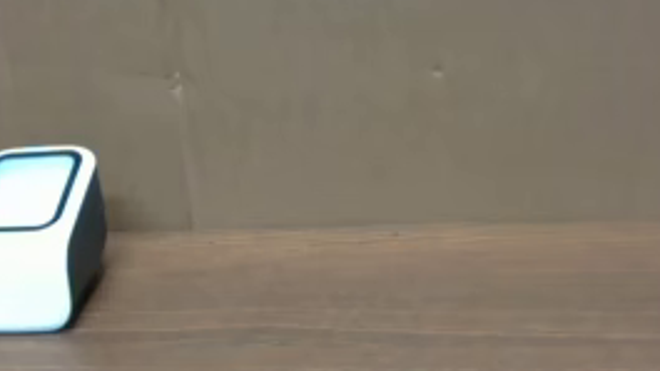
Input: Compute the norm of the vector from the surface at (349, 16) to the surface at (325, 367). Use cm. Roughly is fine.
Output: 26 cm
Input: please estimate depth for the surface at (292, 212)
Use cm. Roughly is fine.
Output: 65 cm
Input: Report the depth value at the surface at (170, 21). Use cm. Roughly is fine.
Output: 60 cm
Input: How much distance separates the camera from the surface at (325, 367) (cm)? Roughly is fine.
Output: 46 cm
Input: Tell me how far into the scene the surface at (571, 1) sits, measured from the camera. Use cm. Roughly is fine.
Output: 58 cm
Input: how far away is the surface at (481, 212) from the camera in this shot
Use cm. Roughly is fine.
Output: 63 cm
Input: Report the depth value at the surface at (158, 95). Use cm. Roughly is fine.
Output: 62 cm
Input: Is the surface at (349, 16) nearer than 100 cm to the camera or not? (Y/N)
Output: Y
